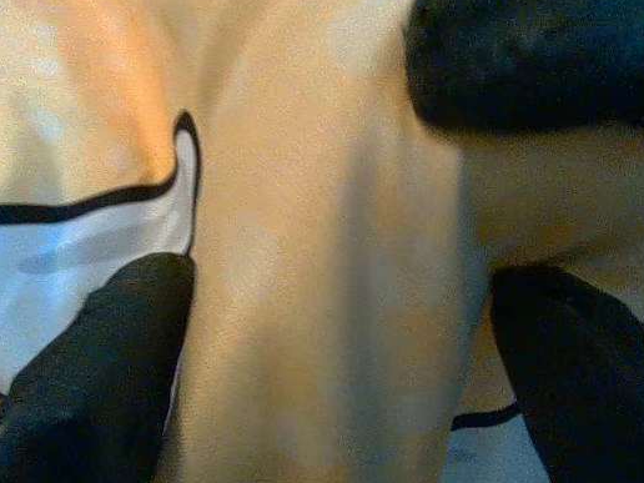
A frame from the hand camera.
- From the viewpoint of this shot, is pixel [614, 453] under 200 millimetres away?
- Yes.
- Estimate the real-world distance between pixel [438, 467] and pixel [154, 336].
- 57 millimetres.
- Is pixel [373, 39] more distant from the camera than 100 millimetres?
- No.
